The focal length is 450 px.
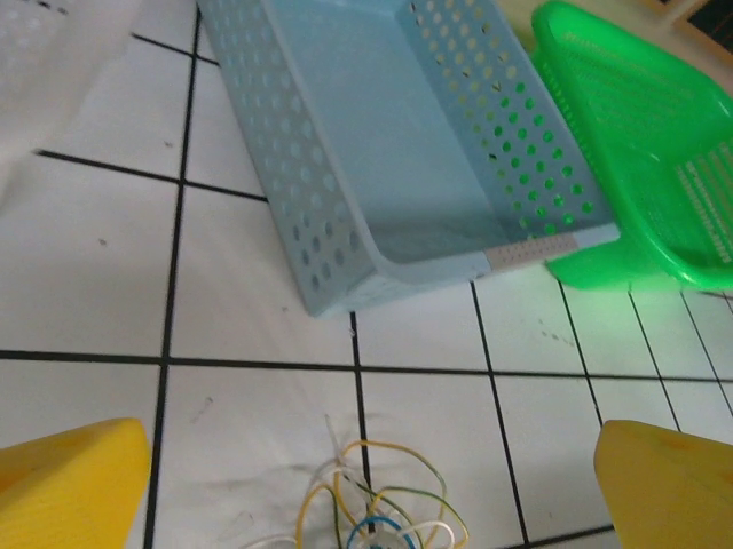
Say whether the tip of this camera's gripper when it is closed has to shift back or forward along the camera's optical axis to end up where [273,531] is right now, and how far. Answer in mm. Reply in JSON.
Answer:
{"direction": "forward", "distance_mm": 104}

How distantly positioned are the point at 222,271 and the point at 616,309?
344 mm

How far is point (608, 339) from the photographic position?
0.378 m

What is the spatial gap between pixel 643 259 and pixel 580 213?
5.0 cm

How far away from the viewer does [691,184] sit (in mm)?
559

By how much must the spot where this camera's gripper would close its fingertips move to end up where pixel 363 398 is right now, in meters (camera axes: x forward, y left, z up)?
(0.152, 0.002, -0.032)

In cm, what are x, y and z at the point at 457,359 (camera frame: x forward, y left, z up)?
(28.9, -6.0, -5.3)

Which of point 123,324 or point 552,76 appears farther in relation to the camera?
point 552,76

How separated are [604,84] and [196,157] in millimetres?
421

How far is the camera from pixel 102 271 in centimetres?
20.8

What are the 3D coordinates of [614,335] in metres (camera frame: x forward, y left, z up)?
(0.384, -0.214, -0.050)

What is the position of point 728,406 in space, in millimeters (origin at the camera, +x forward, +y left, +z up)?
(427, -347, -124)

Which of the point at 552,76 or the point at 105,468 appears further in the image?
the point at 552,76

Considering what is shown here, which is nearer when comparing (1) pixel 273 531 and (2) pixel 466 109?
(1) pixel 273 531

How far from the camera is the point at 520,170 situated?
0.346 meters

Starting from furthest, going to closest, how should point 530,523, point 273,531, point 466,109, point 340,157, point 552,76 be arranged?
point 466,109
point 552,76
point 340,157
point 530,523
point 273,531

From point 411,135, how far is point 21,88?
0.249 meters

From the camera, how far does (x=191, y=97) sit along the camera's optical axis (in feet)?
0.898

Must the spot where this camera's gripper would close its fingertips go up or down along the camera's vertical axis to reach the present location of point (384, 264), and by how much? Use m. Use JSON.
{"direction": "up", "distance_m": 0.039}

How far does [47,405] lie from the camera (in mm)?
178

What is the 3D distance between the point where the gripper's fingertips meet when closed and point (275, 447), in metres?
0.135

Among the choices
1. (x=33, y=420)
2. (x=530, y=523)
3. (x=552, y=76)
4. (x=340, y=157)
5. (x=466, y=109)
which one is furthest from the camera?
(x=466, y=109)

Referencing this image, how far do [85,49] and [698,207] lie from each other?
0.641 m

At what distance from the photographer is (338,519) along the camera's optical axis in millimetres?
213

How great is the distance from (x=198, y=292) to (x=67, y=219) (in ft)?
0.224

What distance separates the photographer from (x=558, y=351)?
0.340 meters

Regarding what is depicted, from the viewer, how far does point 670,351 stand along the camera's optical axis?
1.369ft
